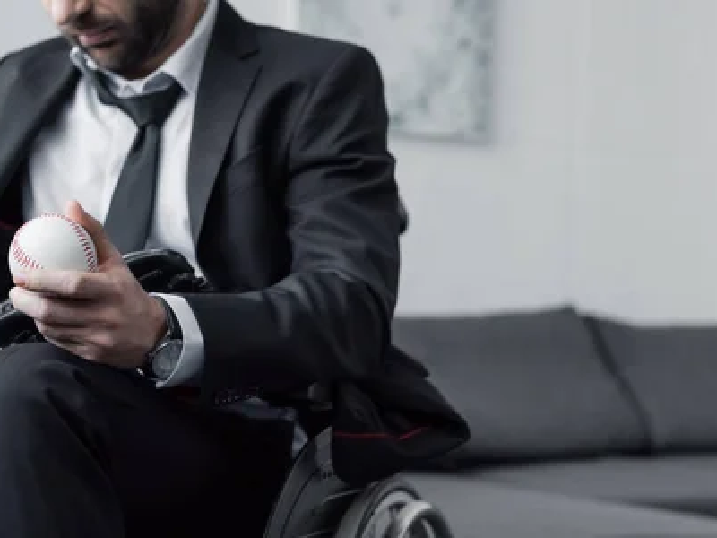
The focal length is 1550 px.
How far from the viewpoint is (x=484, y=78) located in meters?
4.14

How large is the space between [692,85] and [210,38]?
299cm

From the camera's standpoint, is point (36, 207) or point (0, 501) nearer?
point (0, 501)

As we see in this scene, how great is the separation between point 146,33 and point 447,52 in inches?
92.8

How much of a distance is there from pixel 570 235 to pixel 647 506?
4.39 feet

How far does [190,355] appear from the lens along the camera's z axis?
1420 millimetres

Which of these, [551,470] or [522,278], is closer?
[551,470]

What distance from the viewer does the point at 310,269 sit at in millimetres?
1592

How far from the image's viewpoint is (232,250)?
5.42 feet

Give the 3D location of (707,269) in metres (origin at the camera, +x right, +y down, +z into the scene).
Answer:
(1.03, 0.00, 4.63)

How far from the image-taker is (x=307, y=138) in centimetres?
169

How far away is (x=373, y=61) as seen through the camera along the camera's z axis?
5.90ft

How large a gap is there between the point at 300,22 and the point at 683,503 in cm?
142

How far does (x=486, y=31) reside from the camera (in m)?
4.14

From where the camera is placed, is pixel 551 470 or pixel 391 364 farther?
pixel 551 470

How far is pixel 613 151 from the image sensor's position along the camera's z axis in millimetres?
4414

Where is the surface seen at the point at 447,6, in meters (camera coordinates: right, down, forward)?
(0.23, -0.68, 4.05)

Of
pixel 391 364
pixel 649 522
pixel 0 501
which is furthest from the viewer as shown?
pixel 649 522

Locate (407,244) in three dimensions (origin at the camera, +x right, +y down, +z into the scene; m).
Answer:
(0.13, -0.06, 4.00)

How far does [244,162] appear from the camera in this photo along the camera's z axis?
1.67 metres

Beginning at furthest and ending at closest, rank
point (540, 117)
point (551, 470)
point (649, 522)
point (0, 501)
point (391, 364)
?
point (540, 117) > point (551, 470) > point (649, 522) > point (391, 364) > point (0, 501)

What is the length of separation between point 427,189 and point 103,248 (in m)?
2.68

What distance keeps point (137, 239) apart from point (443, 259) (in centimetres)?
242
